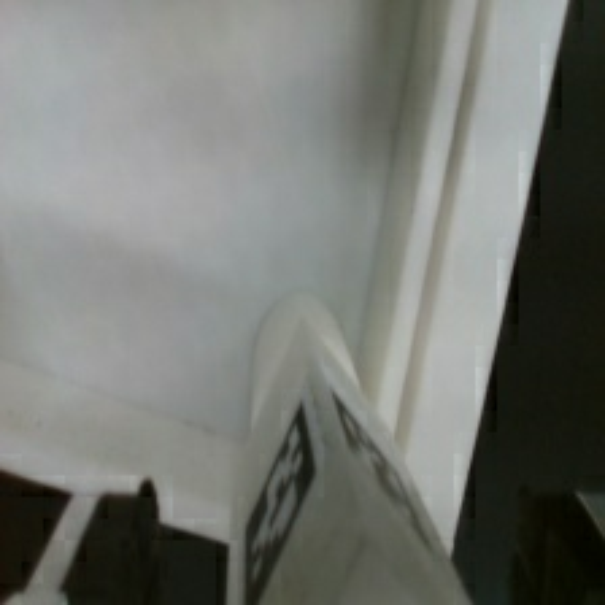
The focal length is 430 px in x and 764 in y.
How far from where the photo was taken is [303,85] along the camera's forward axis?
13.7cm

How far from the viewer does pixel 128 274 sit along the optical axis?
0.140 meters

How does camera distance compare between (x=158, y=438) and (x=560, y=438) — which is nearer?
(x=158, y=438)

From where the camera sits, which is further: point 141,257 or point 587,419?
point 587,419

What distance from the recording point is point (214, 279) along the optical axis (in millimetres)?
143

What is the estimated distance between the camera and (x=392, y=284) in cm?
13.0

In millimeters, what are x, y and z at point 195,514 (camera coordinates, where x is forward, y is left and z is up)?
(128, 33, -36)

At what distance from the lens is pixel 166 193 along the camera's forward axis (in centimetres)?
13.7

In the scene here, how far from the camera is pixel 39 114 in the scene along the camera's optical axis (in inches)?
5.11

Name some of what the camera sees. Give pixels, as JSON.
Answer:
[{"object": "leg", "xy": [311, 446]}]

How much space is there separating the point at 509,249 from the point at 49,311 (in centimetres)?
14.2

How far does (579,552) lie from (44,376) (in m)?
0.150

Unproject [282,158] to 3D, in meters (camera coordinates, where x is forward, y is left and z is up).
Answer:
(0.139, 0.008, 0.026)

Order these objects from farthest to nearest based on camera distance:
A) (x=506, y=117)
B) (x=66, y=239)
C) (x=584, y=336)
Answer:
1. (x=584, y=336)
2. (x=66, y=239)
3. (x=506, y=117)

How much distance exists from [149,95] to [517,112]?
0.107 meters

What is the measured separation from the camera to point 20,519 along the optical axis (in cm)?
15.1

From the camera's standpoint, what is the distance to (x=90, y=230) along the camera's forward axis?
137 millimetres

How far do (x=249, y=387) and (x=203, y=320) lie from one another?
2.1 centimetres
